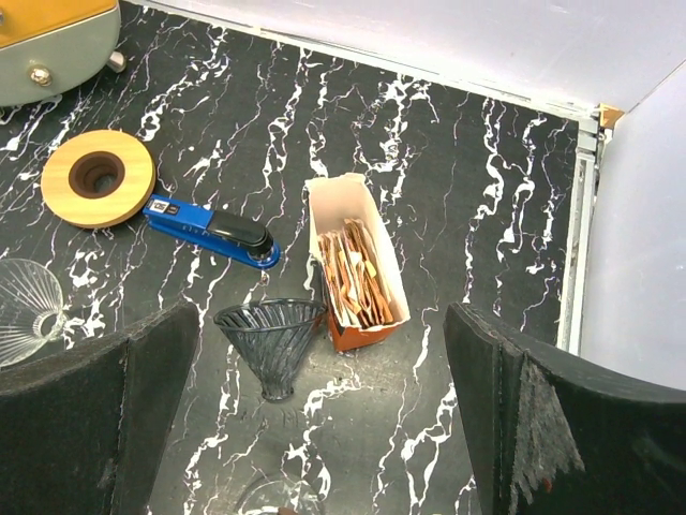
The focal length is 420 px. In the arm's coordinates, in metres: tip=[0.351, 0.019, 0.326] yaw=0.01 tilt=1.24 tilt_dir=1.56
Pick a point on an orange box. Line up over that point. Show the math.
Orange box: at (341, 197)
Going straight down, the gripper lands at: (316, 383)
Offset right in the picture ≈ 0.019 m
Offset up in the picture ≈ 0.149 m
Picture right, in the arm's axes = (cos(yaw), sin(yaw)) = (cos(0.01), sin(0.01)) = (1.000, 0.010)
Picture up, in the arm's axes = (-sin(yaw), cos(yaw)) = (-0.010, 1.000)
Move = offset right × picture right + offset up × picture up = 0.019 × (1.000, 0.010) + 0.149 × (-0.010, 1.000) = (0.018, 0.149) m
Target = tip + move = (0.351, 0.019) + (0.018, 0.149) = (0.369, 0.168) m
Distance to move = √(0.018² + 0.149²) = 0.150 m
Already lined up (within 0.02 m)? 0.150 ≥ 0.02, so no
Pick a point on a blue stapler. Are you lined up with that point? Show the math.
Blue stapler: at (225, 233)
Going straight down, the gripper lands at: (316, 383)
Offset right in the picture ≈ -0.094 m
Offset up in the picture ≈ 0.142 m
Picture right, in the arm's axes = (cos(yaw), sin(yaw)) = (cos(0.01), sin(0.01)) = (1.000, 0.010)
Picture up, in the arm's axes = (-sin(yaw), cos(yaw)) = (-0.010, 1.000)
Move = offset right × picture right + offset up × picture up = -0.094 × (1.000, 0.010) + 0.142 × (-0.010, 1.000) = (-0.095, 0.141) m
Target = tip + move = (0.351, 0.019) + (-0.095, 0.141) = (0.256, 0.160) m
Distance to move = √((-0.095)² + 0.141²) = 0.170 m
Lined up (within 0.02 m)? 0.170 ≥ 0.02, so no
